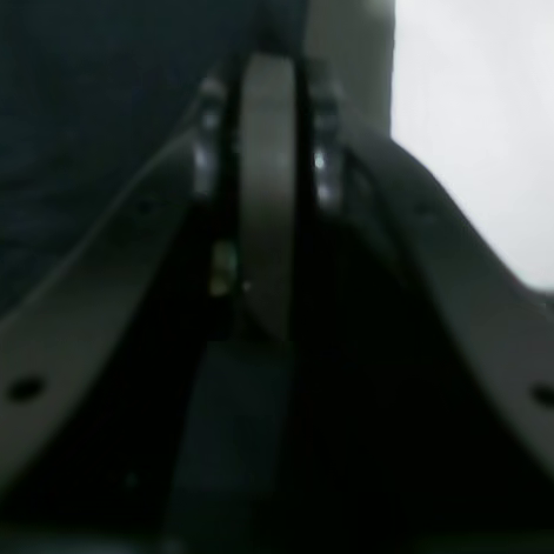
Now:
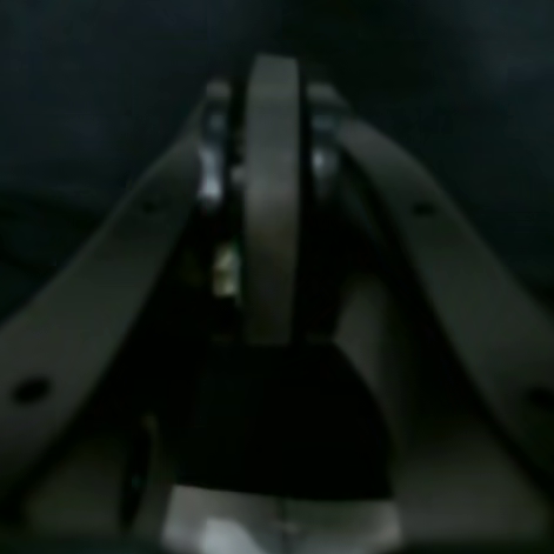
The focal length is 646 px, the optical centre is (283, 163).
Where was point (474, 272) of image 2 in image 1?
on the gripper
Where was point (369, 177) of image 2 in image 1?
on the gripper
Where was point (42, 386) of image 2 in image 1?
on the gripper
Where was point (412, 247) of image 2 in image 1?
on the gripper
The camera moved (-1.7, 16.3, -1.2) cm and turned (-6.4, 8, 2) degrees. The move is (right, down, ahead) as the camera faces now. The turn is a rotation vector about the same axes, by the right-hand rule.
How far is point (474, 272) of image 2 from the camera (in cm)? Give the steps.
In image 1: it moves with the camera, so can't triangulate
Estimated depth ≈ 7.4 cm
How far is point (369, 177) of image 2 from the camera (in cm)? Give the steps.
In image 1: it moves with the camera, so can't triangulate
Estimated depth ≈ 9.0 cm
